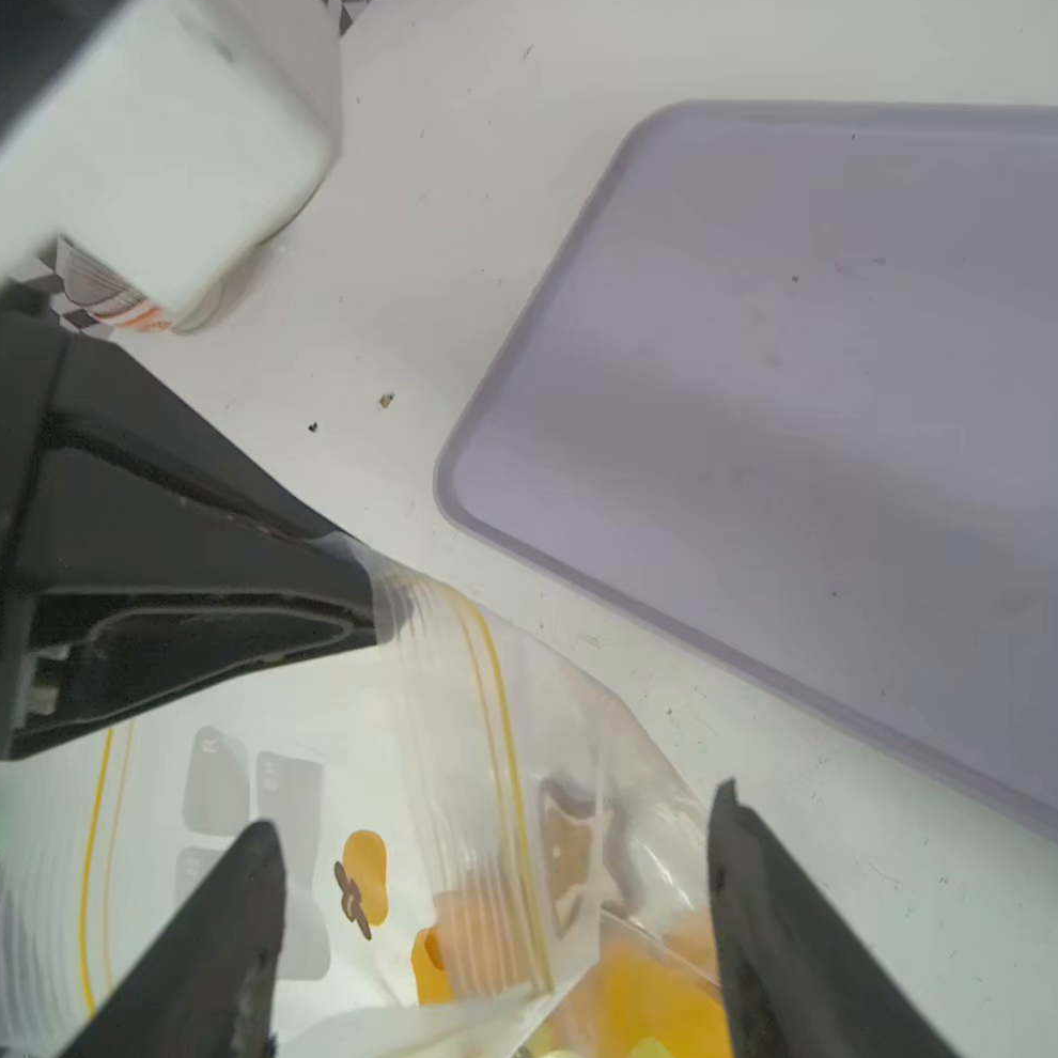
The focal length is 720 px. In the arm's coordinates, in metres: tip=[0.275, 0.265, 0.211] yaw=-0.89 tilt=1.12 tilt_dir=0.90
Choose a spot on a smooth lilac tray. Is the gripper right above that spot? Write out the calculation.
Smooth lilac tray: pixel (950, 404)
Spot straight below the gripper: (669, 932)
Gap right in the picture ≈ 0.137 m
Gap up in the picture ≈ 0.163 m
Picture right, in the arm's axes = (cos(yaw), sin(yaw)) = (cos(-0.89), sin(-0.89)) = (0.629, -0.777)
Picture up, in the arm's axes = (-sin(yaw), cos(yaw)) = (0.777, 0.629)
Move = gap right × picture right + gap up × picture up = 0.137 × (0.629, -0.777) + 0.163 × (0.777, 0.629) = (0.213, -0.004) m
Goal = tip + move = (0.275, 0.265) + (0.213, -0.004) = (0.488, 0.261) m
Distance to move = √(0.213² + (-0.004)²) = 0.213 m
Lined up (within 0.02 m)? 0.213 ≥ 0.02, so no
